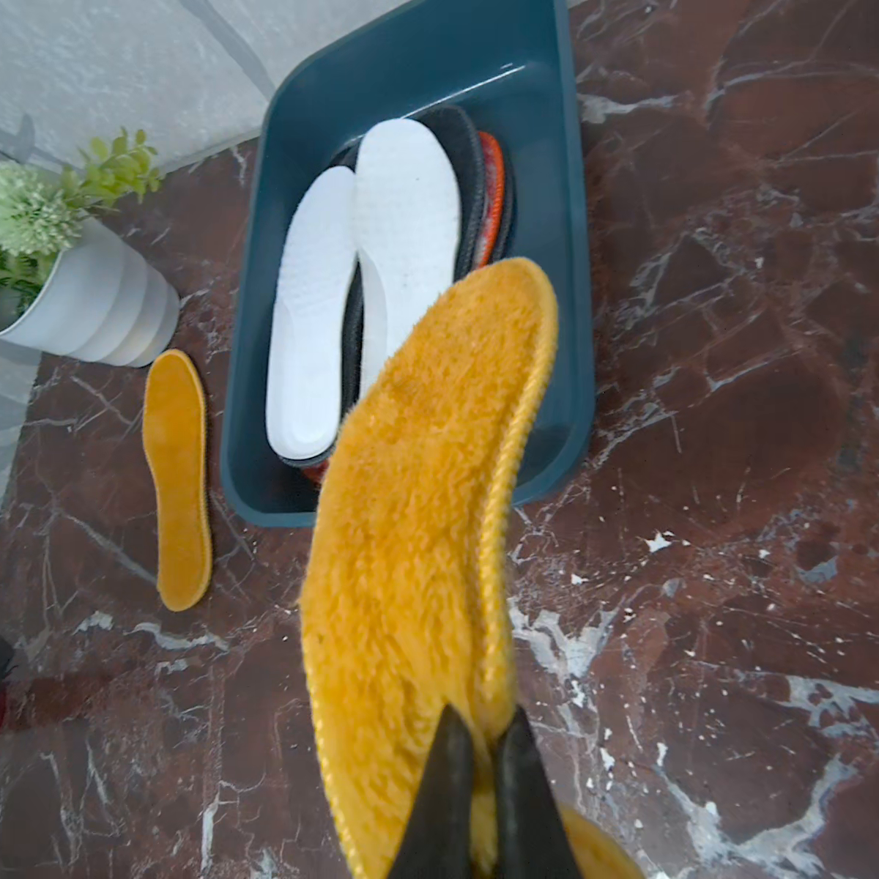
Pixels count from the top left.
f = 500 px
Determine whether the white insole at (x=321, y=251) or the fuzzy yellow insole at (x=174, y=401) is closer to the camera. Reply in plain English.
Comparing the white insole at (x=321, y=251) with the fuzzy yellow insole at (x=174, y=401), the nearer to the camera is the white insole.
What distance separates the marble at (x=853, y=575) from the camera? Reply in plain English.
The camera is separated from the marble at (x=853, y=575) by 24.0 centimeters.
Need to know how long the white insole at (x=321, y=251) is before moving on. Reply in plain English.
From one end to the other, the white insole at (x=321, y=251) is roughly 22.4 centimeters.
